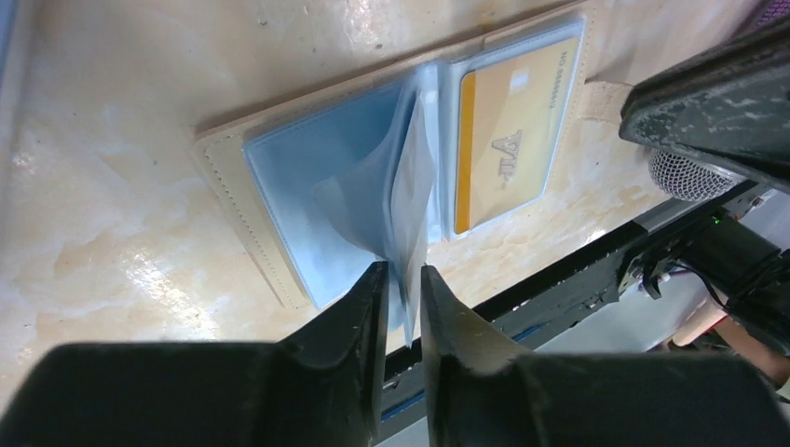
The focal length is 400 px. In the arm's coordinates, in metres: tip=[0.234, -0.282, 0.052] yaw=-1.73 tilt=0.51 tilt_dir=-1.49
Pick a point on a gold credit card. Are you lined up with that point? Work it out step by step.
Gold credit card: pixel (514, 92)
Where the gripper would land: (401, 275)
Error right in the picture: about 0.064 m
Error up in the picture: about 0.047 m
Picture right, in the arm's axes = (cos(yaw), sin(yaw)) = (cos(-1.73), sin(-1.73)) = (-0.159, -0.987)
Picture up, in the arm's axes = (-sin(yaw), cos(yaw)) = (0.987, -0.159)
Move = error right * picture right + error up * picture up = 0.064 * (-0.159, -0.987) + 0.047 * (0.987, -0.159) = (0.036, -0.071) m
Goal = tip + move = (0.234, -0.282) + (0.036, -0.071) = (0.270, -0.353) m
Distance to move = sqrt(0.036^2 + (-0.071)^2) = 0.080 m
Lined up (within 0.02 m)? 0.080 >= 0.02, so no
